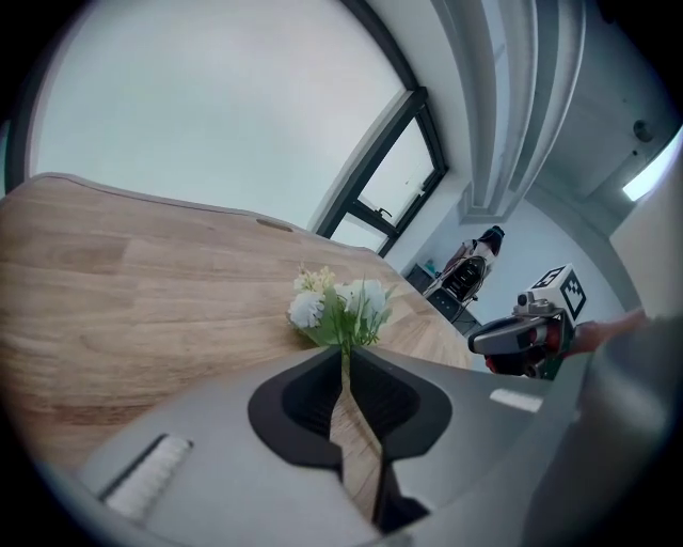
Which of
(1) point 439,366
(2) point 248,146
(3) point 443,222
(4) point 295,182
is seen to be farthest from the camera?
(3) point 443,222

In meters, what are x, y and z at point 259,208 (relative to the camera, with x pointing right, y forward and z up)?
(-0.424, 0.751, 0.308)

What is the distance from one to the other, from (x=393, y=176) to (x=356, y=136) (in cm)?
46.2

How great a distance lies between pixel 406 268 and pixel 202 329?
1.818 metres

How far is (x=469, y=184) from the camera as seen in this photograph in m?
1.269

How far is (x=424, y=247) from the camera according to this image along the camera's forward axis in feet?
5.347

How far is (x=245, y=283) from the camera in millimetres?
226

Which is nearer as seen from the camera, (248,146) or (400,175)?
(248,146)

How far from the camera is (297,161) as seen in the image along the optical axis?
69.6 cm

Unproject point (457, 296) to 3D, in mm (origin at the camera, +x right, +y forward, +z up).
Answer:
(1021, 1245, -248)

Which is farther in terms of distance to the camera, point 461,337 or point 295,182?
point 295,182

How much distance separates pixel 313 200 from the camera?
0.915 meters

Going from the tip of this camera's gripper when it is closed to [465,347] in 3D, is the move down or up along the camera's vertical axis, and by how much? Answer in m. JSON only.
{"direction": "down", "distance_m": 0.281}

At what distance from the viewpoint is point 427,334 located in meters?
0.446

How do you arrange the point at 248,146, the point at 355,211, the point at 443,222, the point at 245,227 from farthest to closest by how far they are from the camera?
1. the point at 443,222
2. the point at 355,211
3. the point at 248,146
4. the point at 245,227

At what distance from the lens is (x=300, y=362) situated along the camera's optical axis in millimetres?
76

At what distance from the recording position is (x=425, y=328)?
1.560 feet

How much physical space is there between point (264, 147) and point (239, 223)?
0.479 meters

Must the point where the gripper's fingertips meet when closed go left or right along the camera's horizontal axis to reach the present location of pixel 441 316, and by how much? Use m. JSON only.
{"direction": "right", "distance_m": 0.470}

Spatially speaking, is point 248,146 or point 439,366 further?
point 248,146

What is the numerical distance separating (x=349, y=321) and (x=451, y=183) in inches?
73.79

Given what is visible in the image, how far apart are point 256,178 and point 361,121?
644 millimetres

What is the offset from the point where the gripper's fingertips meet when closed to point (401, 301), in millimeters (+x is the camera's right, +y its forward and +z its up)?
(206, 444, -66)

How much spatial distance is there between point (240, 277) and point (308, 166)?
0.756m

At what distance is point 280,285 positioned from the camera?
267mm

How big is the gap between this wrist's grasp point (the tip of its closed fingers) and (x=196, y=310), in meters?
0.178

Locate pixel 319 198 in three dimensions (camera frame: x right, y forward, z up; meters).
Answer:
(-0.138, 0.932, 0.430)
